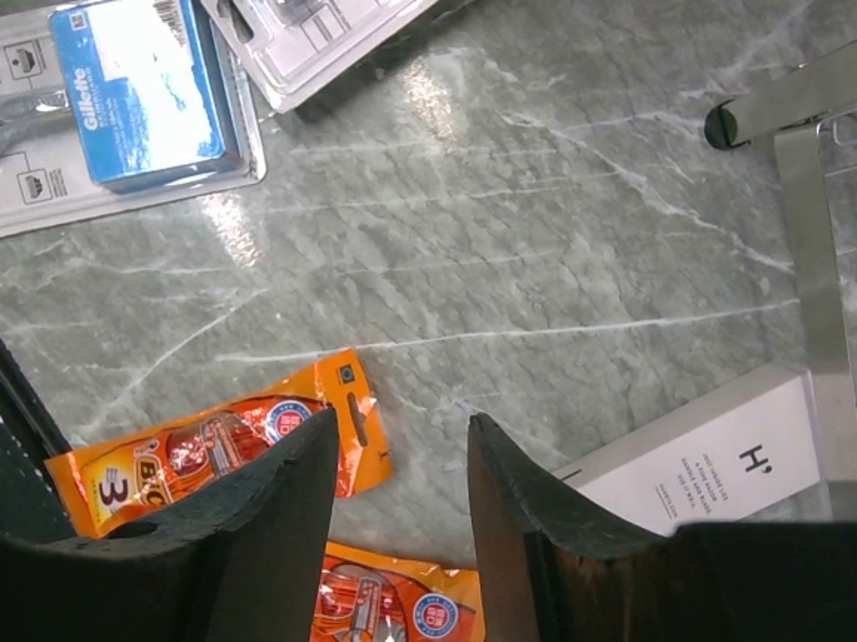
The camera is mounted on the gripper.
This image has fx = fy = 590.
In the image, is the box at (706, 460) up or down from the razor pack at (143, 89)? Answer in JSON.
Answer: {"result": "down"}
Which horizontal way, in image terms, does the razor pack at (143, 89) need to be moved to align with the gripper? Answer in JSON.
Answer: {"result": "right"}
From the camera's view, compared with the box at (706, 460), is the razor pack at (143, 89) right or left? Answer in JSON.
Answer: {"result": "left"}
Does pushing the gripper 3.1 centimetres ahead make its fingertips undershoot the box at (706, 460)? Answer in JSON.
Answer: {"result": true}
